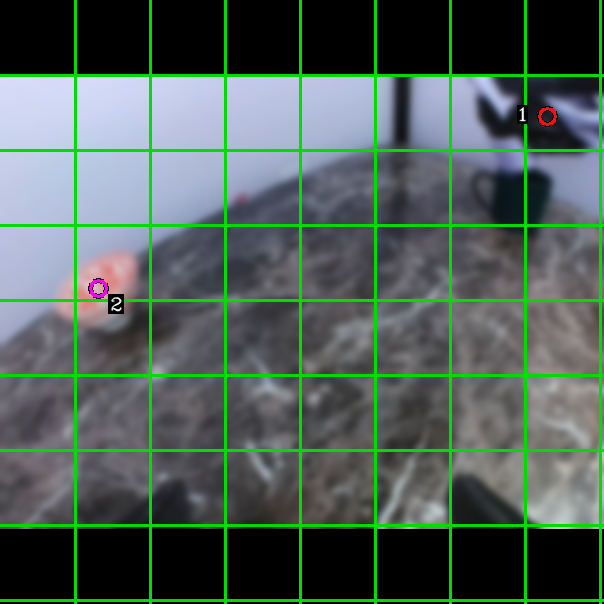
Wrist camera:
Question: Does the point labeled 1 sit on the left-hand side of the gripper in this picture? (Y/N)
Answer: N

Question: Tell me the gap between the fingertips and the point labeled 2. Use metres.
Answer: 0.412 metres

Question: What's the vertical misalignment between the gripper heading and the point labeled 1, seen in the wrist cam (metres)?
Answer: 0.132 metres up

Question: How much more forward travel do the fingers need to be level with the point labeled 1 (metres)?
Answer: 0.108 metres

